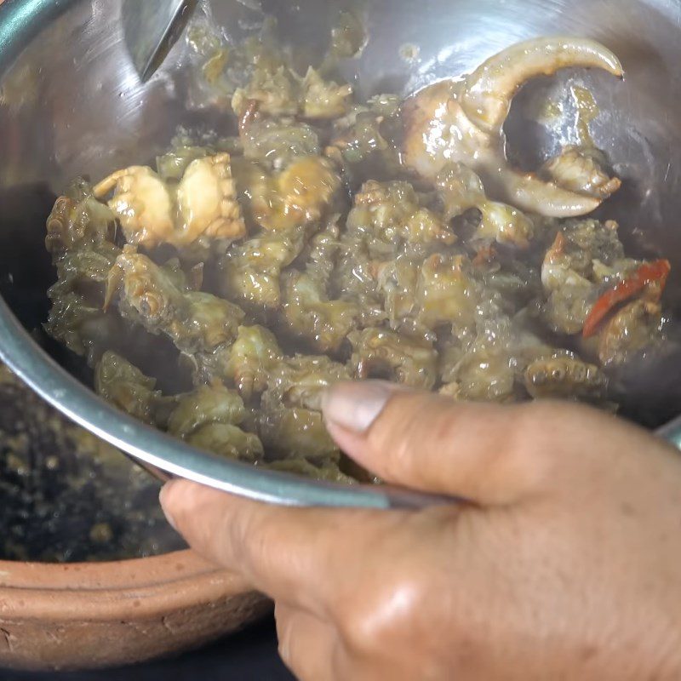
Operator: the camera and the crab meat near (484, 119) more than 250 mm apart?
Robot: Yes.
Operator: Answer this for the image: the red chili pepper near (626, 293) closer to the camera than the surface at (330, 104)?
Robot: Yes.
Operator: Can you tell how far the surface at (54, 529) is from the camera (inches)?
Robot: 14.4 in.
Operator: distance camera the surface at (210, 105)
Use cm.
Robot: 41.4 cm.
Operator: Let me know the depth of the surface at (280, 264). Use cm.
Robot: 36.4 cm.
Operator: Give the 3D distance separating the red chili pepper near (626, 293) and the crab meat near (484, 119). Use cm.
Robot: 8.6 cm.
